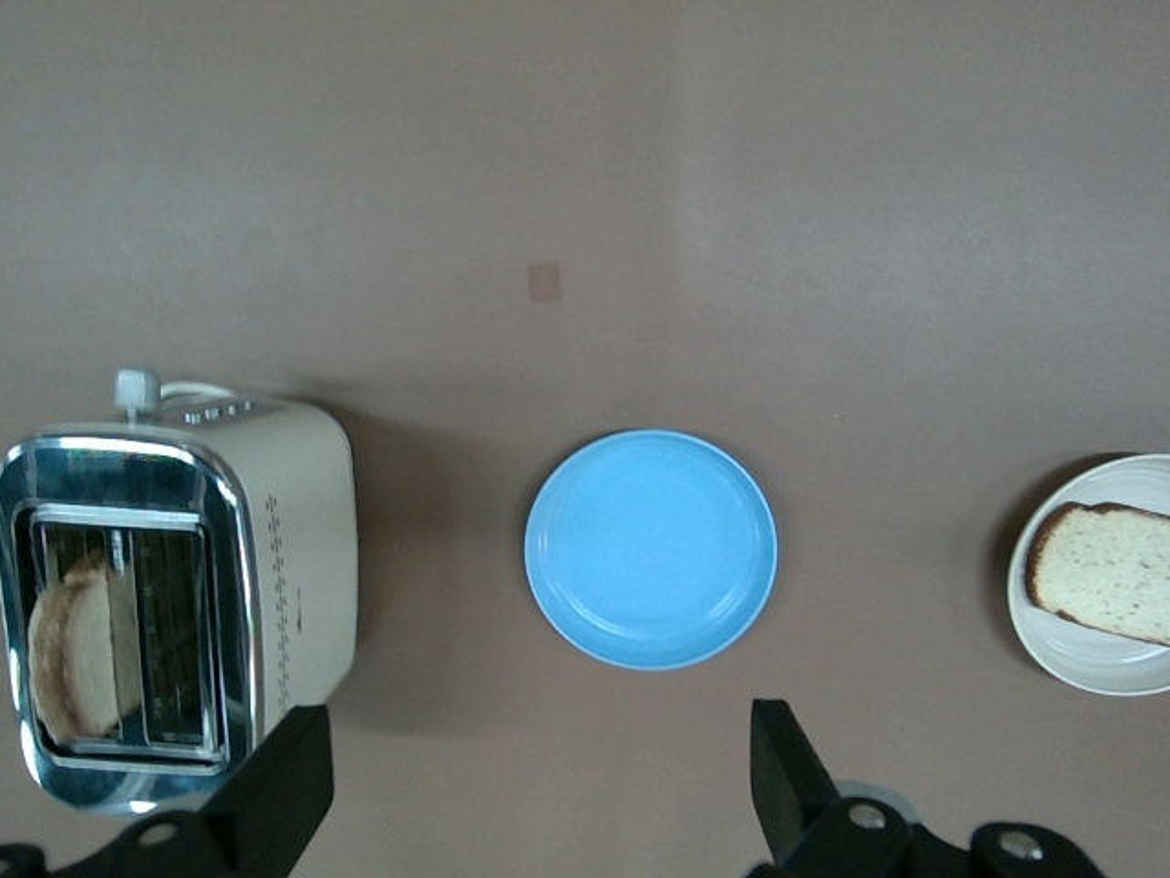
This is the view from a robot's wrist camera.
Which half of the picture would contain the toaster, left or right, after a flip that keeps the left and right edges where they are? left
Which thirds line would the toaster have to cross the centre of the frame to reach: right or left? right
